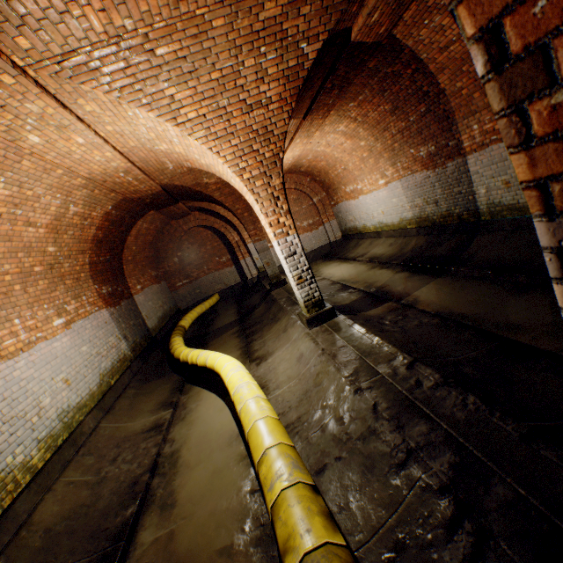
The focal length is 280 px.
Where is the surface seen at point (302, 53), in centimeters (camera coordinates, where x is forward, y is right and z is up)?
(387, 28, 314)

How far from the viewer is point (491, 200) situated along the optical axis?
6414 mm

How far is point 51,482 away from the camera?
4.00m

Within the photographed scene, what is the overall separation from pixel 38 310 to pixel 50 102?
3838 mm

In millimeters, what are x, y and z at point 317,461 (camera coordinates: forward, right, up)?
(2902, 367, -1855)

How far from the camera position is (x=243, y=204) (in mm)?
9570

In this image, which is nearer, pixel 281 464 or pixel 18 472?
pixel 281 464

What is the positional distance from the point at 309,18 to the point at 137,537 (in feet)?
21.2

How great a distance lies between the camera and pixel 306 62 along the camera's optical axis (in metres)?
3.99

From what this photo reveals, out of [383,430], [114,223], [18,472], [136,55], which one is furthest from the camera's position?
[114,223]

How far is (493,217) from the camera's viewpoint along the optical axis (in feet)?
21.5

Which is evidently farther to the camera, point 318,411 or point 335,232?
point 335,232

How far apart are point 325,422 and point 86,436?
4.44 m

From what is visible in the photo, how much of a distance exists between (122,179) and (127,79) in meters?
3.22

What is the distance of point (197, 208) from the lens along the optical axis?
12953 mm

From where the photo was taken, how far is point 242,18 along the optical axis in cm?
319

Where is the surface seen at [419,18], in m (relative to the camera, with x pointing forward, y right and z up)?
(4.65, 2.28, 4.35)

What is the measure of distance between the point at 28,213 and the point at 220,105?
383cm

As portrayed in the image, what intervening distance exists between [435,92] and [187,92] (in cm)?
547

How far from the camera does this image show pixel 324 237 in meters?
15.8

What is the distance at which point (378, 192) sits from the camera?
10453 millimetres

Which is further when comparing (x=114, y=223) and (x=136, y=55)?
(x=114, y=223)

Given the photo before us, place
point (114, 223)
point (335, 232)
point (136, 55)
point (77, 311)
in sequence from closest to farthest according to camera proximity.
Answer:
point (136, 55) < point (77, 311) < point (114, 223) < point (335, 232)
